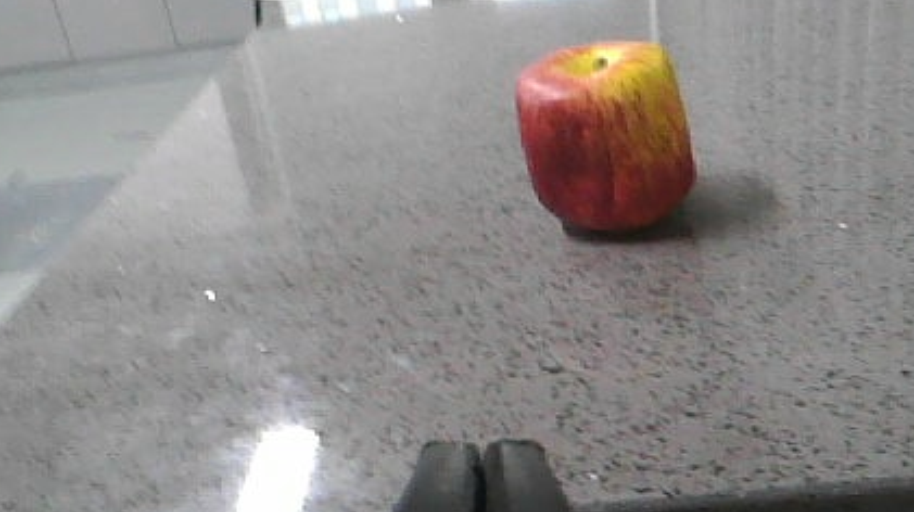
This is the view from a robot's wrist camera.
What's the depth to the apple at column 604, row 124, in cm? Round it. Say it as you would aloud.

thirty-nine centimetres

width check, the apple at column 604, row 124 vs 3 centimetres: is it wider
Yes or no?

yes

